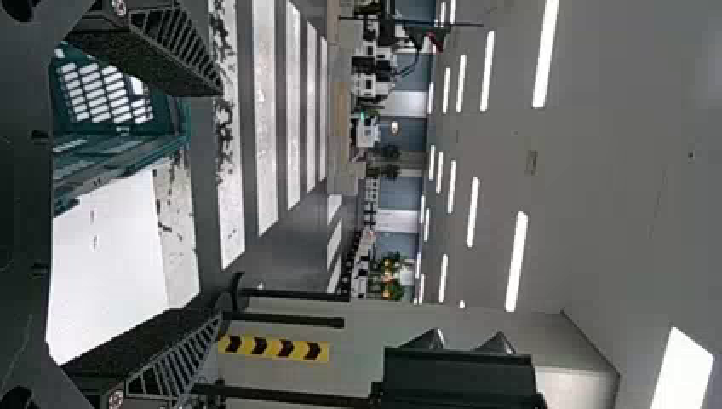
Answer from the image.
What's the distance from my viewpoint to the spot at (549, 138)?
362 cm
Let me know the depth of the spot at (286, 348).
254 cm
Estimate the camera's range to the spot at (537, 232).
376 cm
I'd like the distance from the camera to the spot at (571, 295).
301 cm
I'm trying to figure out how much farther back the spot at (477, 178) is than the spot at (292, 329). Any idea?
370 cm
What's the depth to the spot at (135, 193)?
58 cm
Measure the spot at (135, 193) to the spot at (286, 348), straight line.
222 cm
